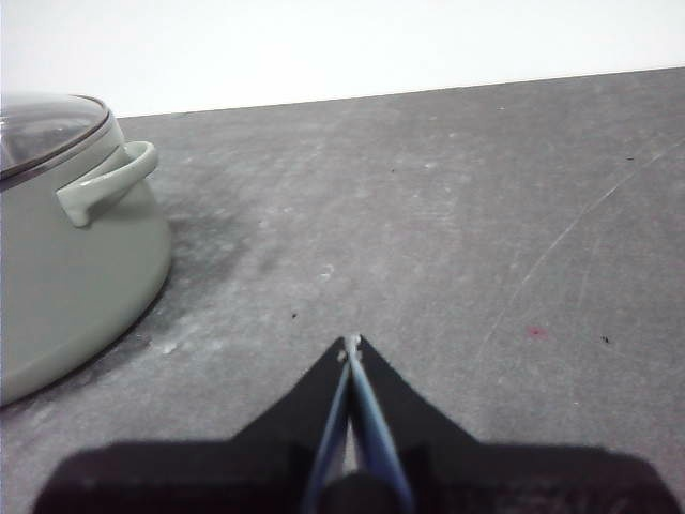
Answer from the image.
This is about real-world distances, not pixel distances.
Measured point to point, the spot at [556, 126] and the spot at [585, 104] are 7.8 centimetres apart.
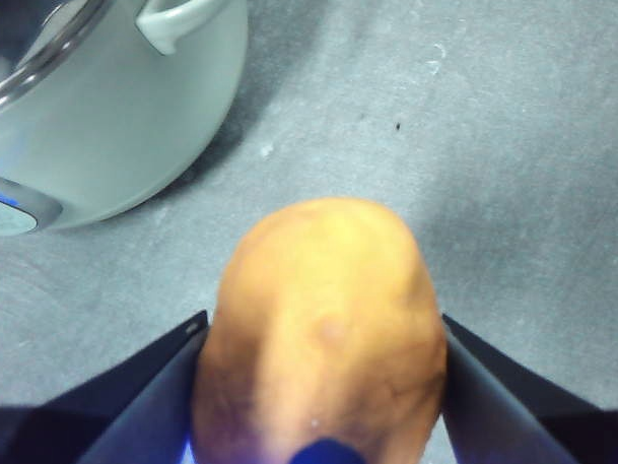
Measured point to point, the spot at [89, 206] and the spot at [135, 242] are 5.3 centimetres apart.
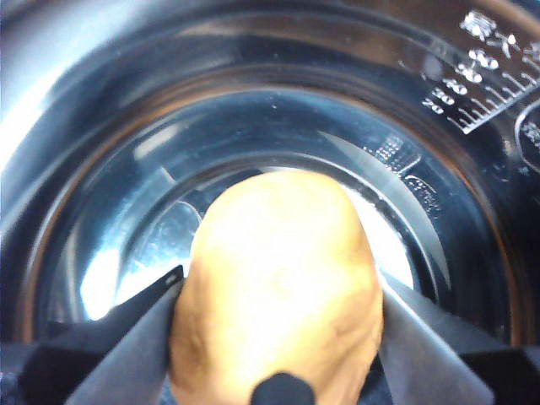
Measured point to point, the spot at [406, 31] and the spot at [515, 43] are 2.6 centimetres apart.
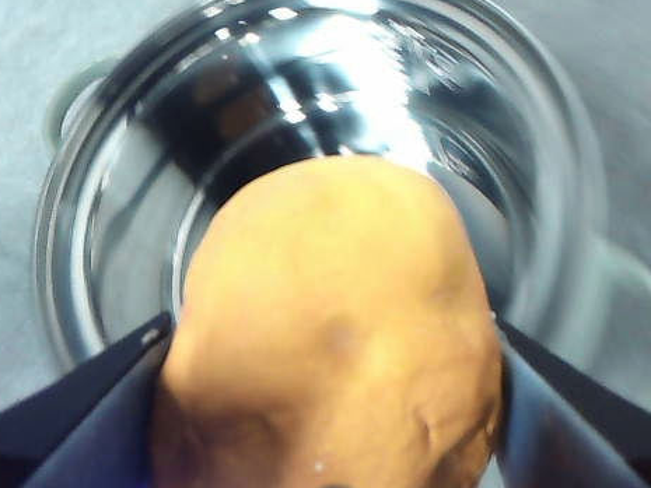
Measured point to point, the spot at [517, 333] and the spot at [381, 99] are 23.1 centimetres apart.
